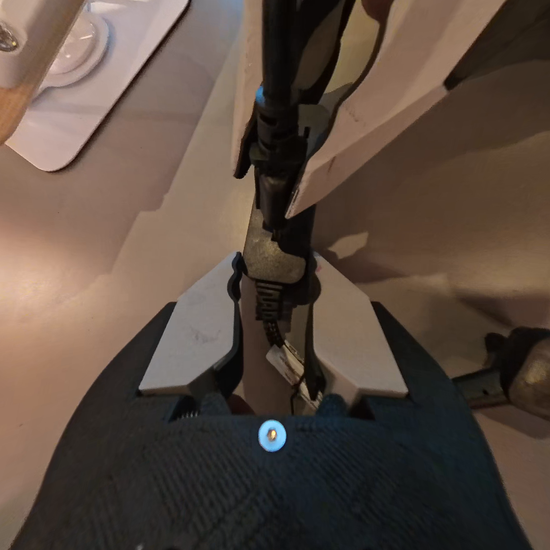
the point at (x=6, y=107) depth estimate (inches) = 5
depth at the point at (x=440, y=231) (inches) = 6
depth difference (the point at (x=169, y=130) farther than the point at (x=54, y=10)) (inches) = 3
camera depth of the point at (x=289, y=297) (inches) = 6
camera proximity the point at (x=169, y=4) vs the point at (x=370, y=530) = point at (x=370, y=530)
